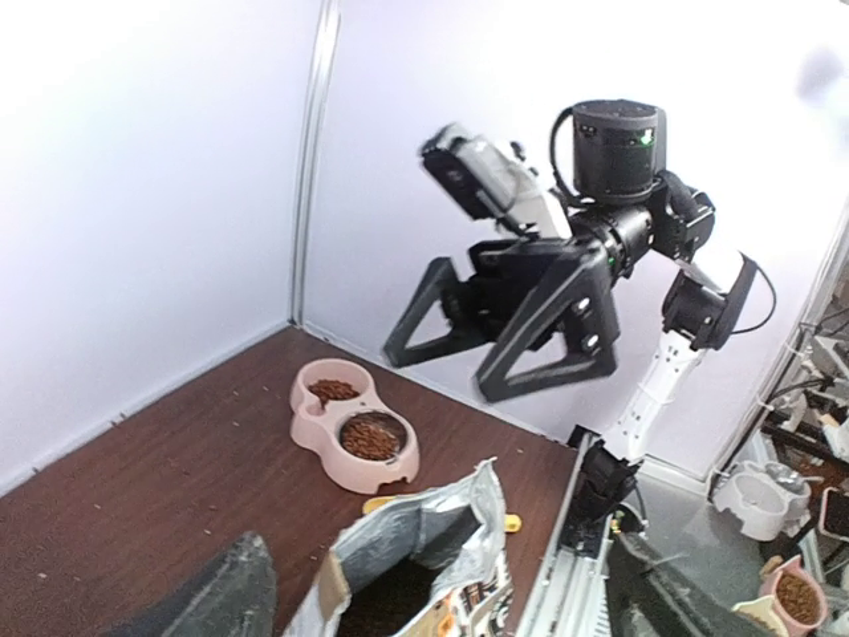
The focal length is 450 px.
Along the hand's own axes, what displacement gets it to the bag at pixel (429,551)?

left: 8mm / down: 217mm / forward: 171mm

